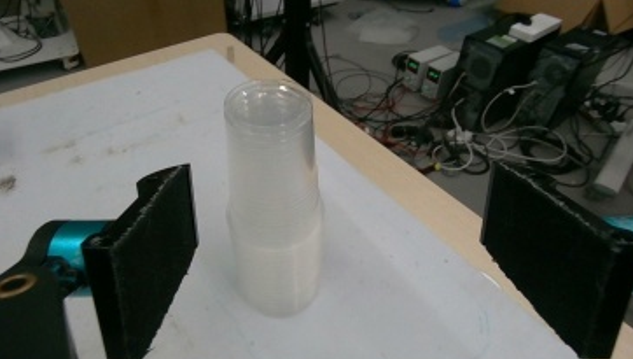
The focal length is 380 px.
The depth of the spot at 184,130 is 484mm.
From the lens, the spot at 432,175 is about 1379mm away.
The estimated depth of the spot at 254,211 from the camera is 231mm.
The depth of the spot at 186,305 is 314mm.
